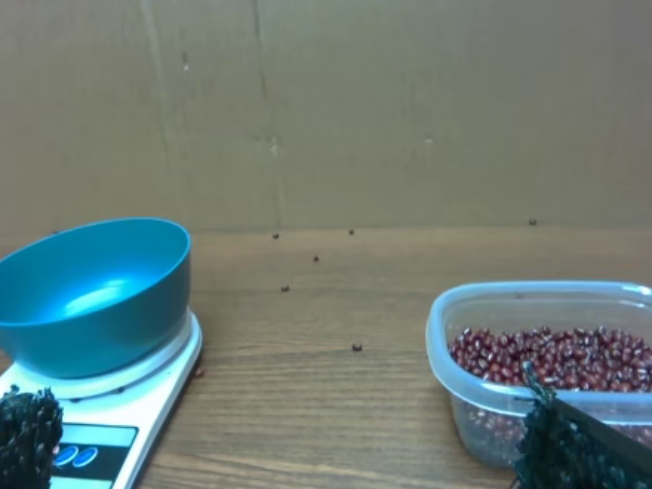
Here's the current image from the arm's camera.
Looking at this photo, is the blue bowl located at column 80, row 300 or the cardboard wall located at column 300, row 100 farther from where the picture was taken? -> The cardboard wall is the farther one.
Are the camera and the point at column 203, row 218 separated by more than 92 cm? (Y/N) -> N.
Estimate depth: the point at column 71, row 25. I need it in cm. -> Close to 57.9 cm.
Guess how far the point at column 135, row 391 is from the lens. I need it in cm. -> Around 34.3 cm.
Say which is nearer to the lens: the point at column 577, row 193 or the white scale located at column 107, row 423. -> It looks like the white scale located at column 107, row 423 is nearer.
